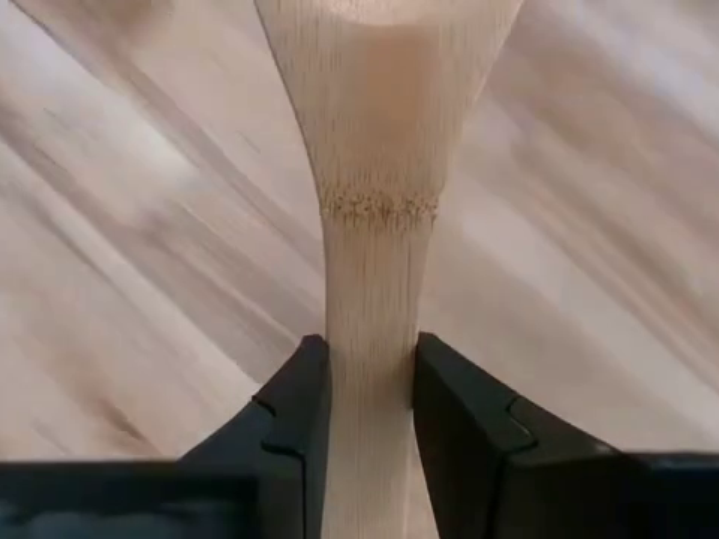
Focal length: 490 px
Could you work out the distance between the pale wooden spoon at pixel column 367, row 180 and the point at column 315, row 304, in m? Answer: 0.091 metres
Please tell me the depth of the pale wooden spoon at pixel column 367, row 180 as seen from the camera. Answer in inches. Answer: 3.4 inches
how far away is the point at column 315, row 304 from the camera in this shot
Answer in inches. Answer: 6.7 inches
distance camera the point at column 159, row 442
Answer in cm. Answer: 17.4 centimetres
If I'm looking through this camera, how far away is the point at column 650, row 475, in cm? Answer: 3.7 centimetres
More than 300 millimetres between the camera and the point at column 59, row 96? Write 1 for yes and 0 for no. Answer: 0
